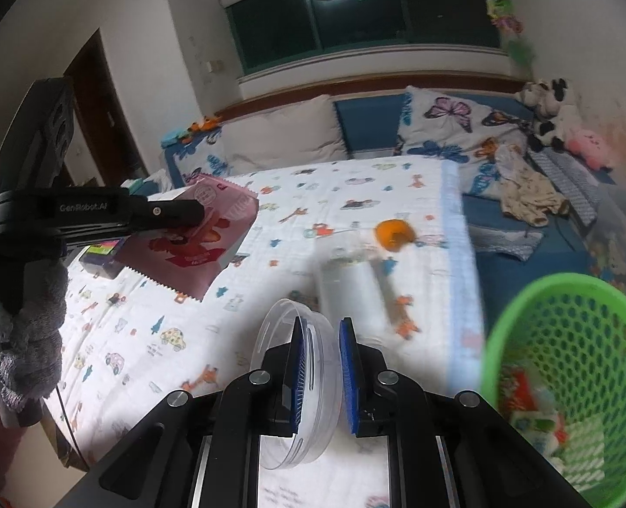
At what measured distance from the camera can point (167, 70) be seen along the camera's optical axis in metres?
1.28

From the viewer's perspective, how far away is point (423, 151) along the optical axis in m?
1.00

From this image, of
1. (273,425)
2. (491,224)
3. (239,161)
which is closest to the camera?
(273,425)

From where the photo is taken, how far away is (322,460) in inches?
6.17

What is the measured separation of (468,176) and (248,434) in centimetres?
108.1

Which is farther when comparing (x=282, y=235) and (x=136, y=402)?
(x=282, y=235)

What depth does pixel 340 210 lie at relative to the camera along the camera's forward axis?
0.42m

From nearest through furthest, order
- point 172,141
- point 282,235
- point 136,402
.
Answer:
point 136,402 → point 282,235 → point 172,141

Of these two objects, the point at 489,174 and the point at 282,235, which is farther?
the point at 489,174

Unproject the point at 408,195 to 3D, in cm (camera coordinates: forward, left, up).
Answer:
(40.6, -15.3, 9.4)

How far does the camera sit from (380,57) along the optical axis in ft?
4.70

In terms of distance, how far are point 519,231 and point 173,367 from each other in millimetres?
922

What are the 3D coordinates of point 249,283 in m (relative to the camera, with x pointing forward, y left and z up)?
(0.332, 0.080, -0.038)

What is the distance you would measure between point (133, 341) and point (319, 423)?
1.032 ft

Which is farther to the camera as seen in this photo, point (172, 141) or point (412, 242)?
point (172, 141)

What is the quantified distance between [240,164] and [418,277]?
1196 millimetres

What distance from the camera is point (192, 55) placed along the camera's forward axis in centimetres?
128.5

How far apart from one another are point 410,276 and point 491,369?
0.14 m

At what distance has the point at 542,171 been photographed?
0.76 meters

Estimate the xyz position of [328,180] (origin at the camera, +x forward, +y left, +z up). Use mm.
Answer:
(513, -29, 143)

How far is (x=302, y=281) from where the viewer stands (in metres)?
0.31

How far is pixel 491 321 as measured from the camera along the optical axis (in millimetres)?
495

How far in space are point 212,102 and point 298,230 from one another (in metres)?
1.70
